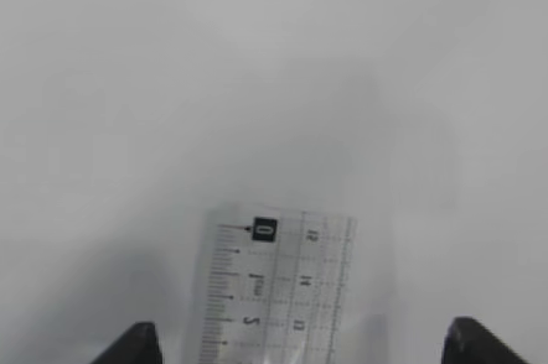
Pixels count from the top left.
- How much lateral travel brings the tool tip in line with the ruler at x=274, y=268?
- 0.2 inches left
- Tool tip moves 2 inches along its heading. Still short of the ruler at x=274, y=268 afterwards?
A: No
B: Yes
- A
